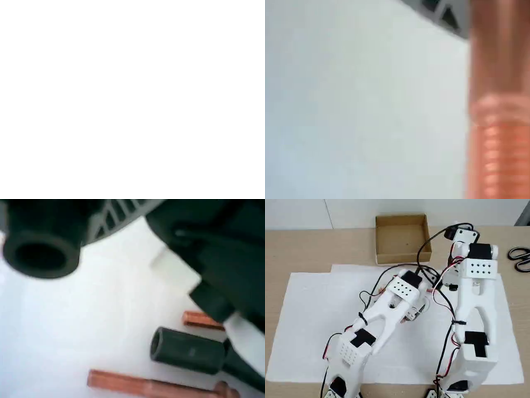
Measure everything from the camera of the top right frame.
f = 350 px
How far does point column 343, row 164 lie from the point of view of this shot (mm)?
171 mm from the camera.
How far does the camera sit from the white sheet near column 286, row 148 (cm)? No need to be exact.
It's about 17 cm away.
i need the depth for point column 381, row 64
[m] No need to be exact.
Estimated at 0.14 m.
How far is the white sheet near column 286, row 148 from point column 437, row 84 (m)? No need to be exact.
I get 0.08 m.
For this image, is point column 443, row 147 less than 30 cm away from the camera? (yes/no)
Yes.
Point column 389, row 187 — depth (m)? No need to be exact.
0.18 m, roughly.
